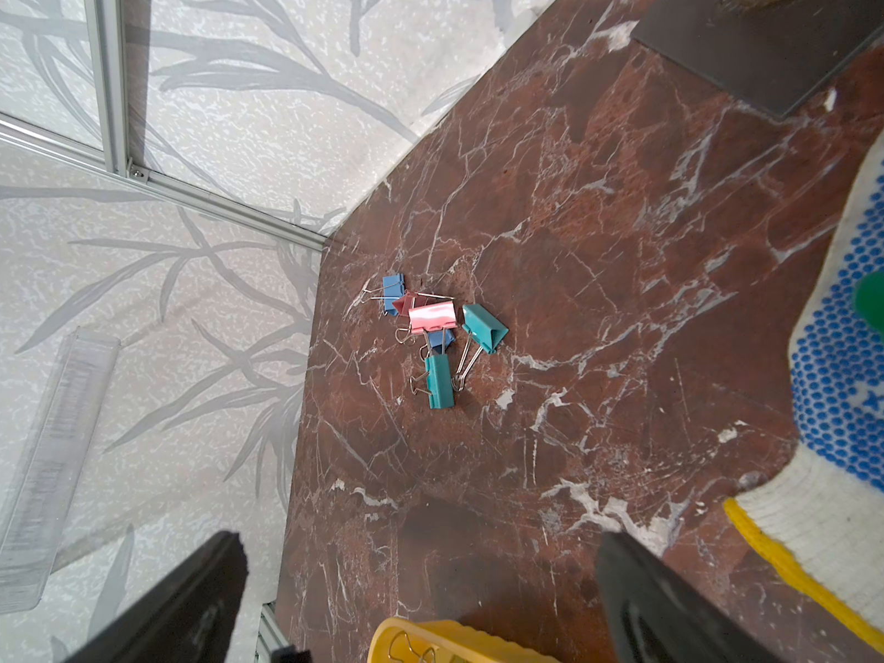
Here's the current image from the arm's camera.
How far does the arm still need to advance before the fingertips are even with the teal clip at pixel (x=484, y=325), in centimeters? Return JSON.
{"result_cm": 24.8}

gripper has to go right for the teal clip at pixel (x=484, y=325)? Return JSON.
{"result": true}

